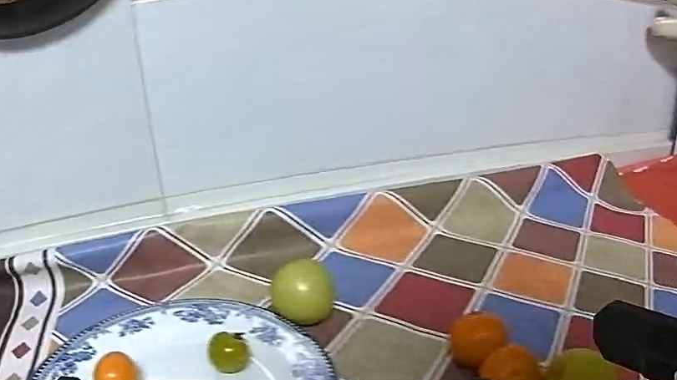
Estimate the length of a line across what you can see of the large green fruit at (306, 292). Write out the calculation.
Real size ≈ 4.9 cm
Endpoints: (270, 292), (335, 292)
Size in pixels = 335 − 270 = 65 px
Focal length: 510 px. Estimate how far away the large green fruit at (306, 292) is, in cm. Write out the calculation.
Distance = focal length × real size ÷ size in pixels = 510 × 4.9 ÷ 65 = 38.4 cm
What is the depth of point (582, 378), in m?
0.26
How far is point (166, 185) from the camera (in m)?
0.47
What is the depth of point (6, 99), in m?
0.40
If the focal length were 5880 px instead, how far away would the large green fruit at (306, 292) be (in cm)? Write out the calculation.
Distance = focal length × real size ÷ size in pixels = 5880 × 4.9 ÷ 65 = 443.3 cm
